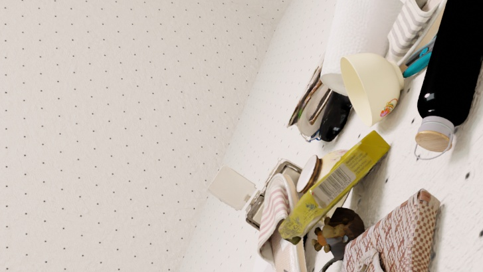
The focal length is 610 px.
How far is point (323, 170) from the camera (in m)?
1.021
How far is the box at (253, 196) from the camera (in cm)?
118.3
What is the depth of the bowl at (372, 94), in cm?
95.9
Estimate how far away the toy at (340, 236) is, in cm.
86.1
